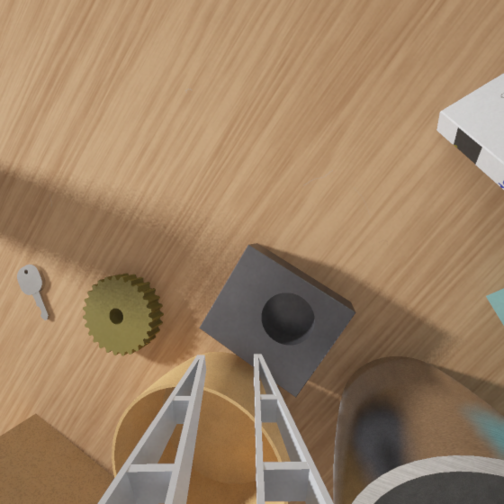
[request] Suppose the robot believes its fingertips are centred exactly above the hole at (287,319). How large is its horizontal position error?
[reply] 2.0 centimetres
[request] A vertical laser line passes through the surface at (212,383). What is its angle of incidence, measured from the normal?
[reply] 90°
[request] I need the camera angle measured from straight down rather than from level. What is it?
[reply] 14°
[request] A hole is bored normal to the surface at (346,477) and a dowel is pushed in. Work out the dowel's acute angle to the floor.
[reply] 1°
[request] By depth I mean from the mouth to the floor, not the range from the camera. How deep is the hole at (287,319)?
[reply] 1.5 centimetres
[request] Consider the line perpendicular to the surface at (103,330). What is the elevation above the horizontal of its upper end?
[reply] 90°
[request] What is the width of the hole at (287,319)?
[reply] 3.0 centimetres
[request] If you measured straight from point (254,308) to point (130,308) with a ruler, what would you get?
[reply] 9.0 centimetres
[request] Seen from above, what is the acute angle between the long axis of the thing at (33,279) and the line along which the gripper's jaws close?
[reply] 67°
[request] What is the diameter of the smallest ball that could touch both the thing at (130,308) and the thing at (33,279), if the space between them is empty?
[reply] 4.5 centimetres
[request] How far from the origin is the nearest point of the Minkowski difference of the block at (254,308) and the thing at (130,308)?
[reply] 3.8 centimetres
